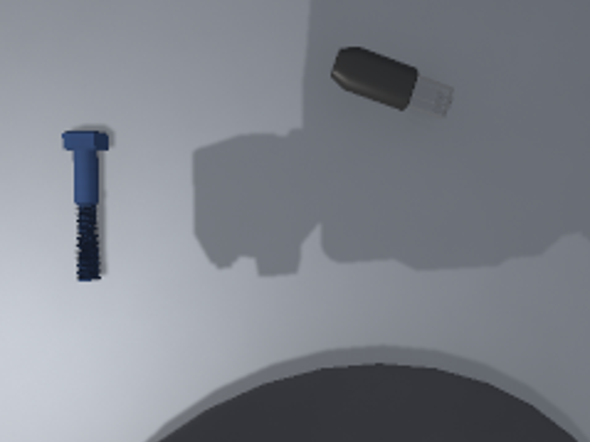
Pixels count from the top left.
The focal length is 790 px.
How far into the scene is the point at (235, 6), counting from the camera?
roughly 29 centimeters
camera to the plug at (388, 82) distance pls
roughly 29 centimeters
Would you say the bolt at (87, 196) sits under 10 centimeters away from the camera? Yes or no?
no
